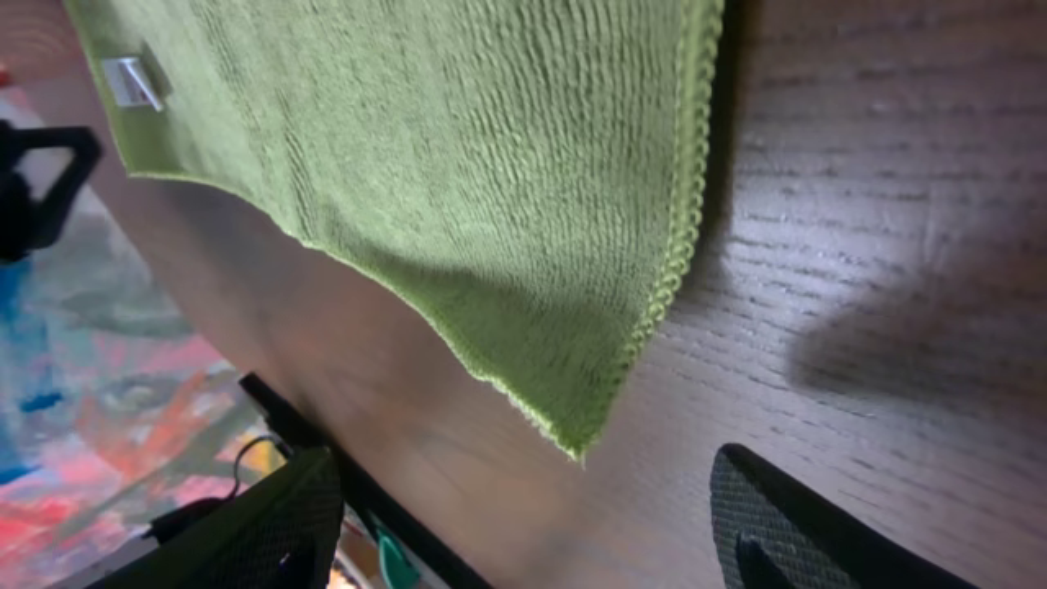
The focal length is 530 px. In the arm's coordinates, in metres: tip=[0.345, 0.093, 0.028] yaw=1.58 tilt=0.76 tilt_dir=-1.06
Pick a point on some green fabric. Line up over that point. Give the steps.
Green fabric: pixel (460, 138)
Spot straight below the gripper: (578, 418)
Offset right in the picture ≈ -0.048 m
Offset up in the picture ≈ 0.036 m
Picture right, in the arm's axes = (cos(yaw), sin(yaw)) = (cos(1.58), sin(1.58)) = (-0.009, 1.000)
Picture up, in the arm's axes = (-sin(yaw), cos(yaw)) = (-1.000, -0.009)
Move = offset right × picture right + offset up × picture up = -0.048 × (-0.009, 1.000) + 0.036 × (-1.000, -0.009) = (-0.036, -0.048) m
New position = tip + move = (0.345, 0.093) + (-0.036, -0.048) = (0.309, 0.045) m
Length of the move = √((-0.036)² + (-0.048)²) = 0.060 m
Lined up to begin with (within 0.02 m)? 0.060 ≥ 0.02, so no
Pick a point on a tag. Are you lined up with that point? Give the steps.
Tag: pixel (125, 72)
Spot straight below the gripper: (578, 418)
Offset right in the picture ≈ -0.265 m
Offset up in the picture ≈ -0.003 m
Picture right, in the arm's axes = (cos(yaw), sin(yaw)) = (cos(1.58), sin(1.58)) = (-0.009, 1.000)
Picture up, in the arm's axes = (-sin(yaw), cos(yaw)) = (-1.000, -0.009)
Move = offset right × picture right + offset up × picture up = -0.265 × (-0.009, 1.000) + (-0.003) × (-1.000, -0.009) = (0.005, -0.265) m
New position = tip + move = (0.345, 0.093) + (0.005, -0.265) = (0.350, -0.172) m
Length of the move = √(0.005² + (-0.265)²) = 0.265 m
Lined up (within 0.02 m)? 0.265 ≥ 0.02, so no
